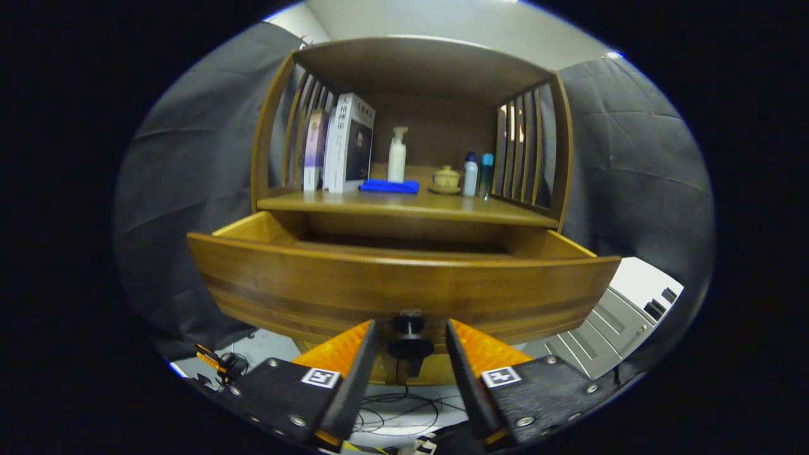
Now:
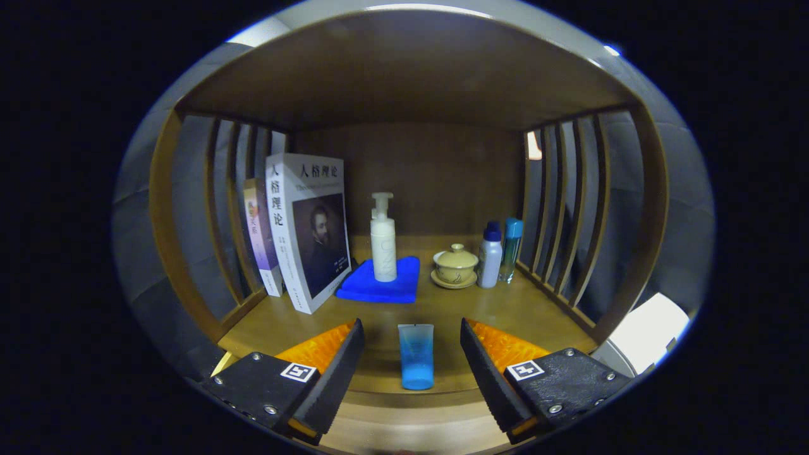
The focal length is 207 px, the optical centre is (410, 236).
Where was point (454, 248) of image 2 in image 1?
[444, 167]
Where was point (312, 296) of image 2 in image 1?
[345, 180]
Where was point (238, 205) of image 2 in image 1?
[305, 123]
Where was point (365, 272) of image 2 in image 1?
[380, 181]
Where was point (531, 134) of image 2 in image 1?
[500, 107]
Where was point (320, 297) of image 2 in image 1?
[349, 186]
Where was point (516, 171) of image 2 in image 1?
[490, 132]
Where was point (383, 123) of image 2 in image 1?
[403, 94]
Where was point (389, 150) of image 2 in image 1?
[405, 110]
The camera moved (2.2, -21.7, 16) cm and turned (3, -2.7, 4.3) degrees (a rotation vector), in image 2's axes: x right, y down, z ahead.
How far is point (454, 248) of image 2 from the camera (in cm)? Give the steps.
In image 1: (444, 167)
Lens distortion: too large to triangulate
Estimated depth ≈ 37.5 cm
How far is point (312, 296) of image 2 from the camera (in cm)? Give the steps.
In image 1: (345, 180)
Lens distortion: too large to triangulate
Estimated depth ≈ 28.4 cm
